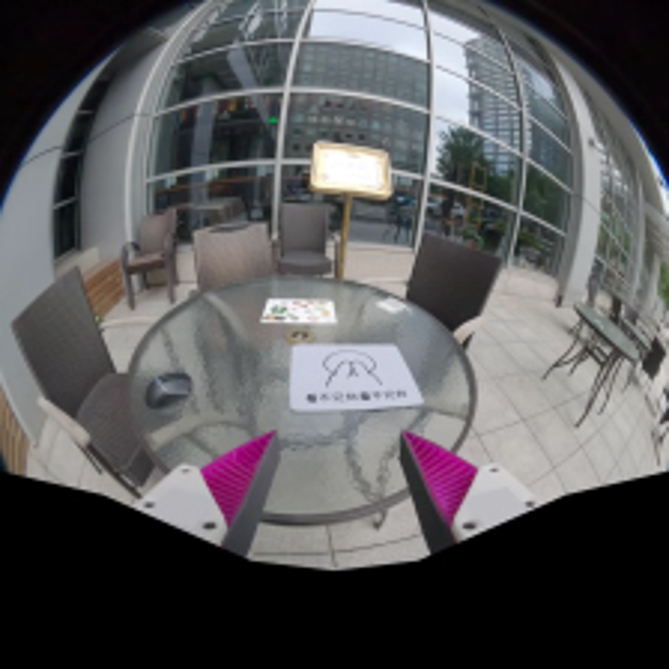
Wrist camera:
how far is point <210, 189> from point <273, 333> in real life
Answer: 295.9 cm
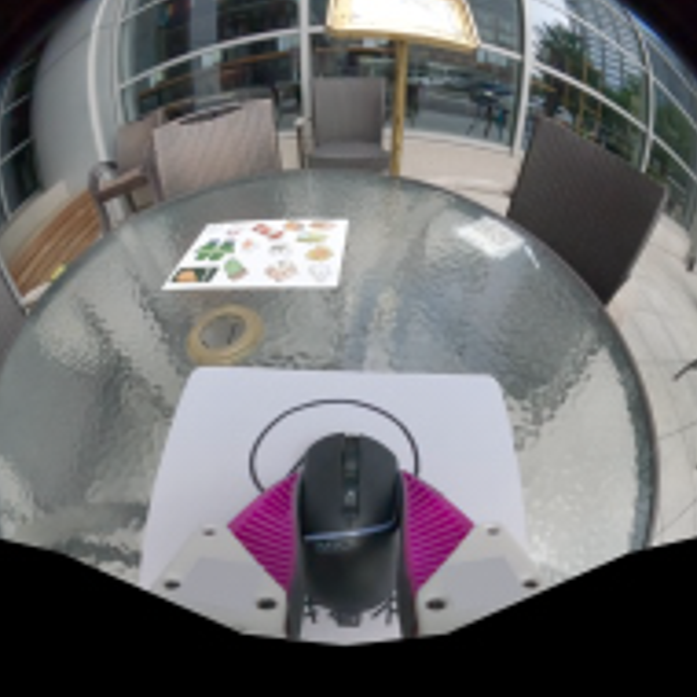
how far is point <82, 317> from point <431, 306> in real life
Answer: 44.4 cm
